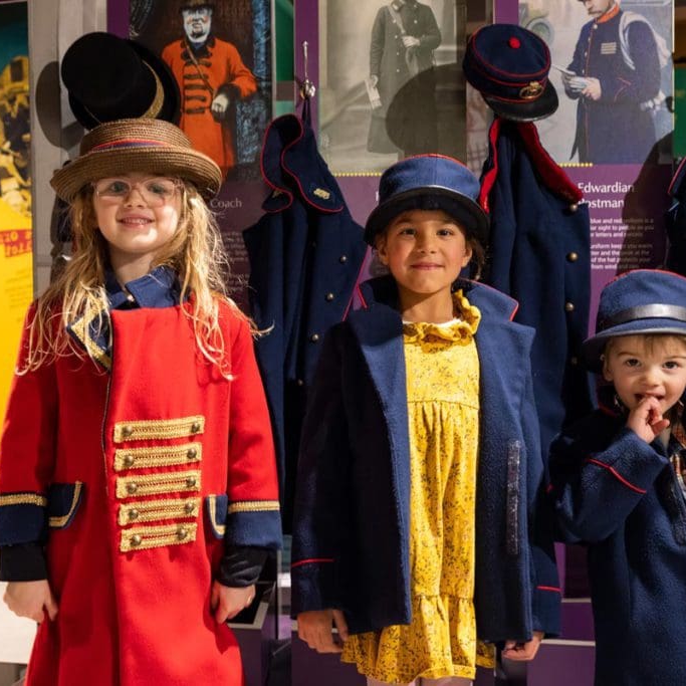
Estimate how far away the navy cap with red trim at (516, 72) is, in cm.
244.1
